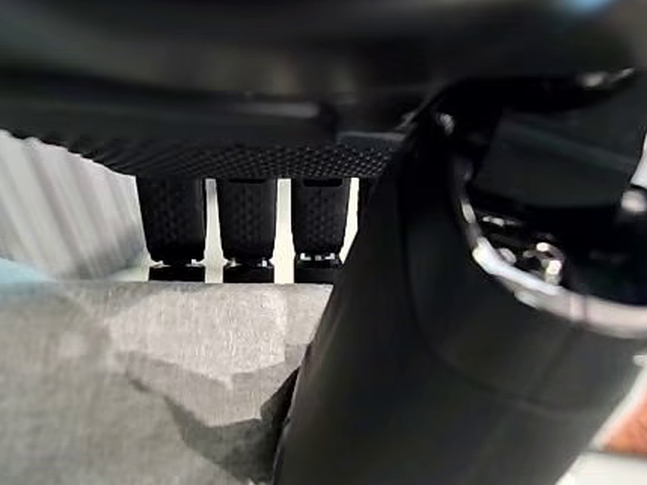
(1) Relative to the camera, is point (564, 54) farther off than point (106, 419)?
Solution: no
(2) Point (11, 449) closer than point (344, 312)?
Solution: no
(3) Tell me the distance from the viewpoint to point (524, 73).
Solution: 2.6 inches
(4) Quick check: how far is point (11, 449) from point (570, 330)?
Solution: 5.1 inches
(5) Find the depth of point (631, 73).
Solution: 2.7 inches
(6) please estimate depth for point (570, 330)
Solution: 2.5 inches
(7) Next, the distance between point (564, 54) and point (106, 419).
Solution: 5.1 inches
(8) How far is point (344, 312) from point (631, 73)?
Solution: 2.3 inches
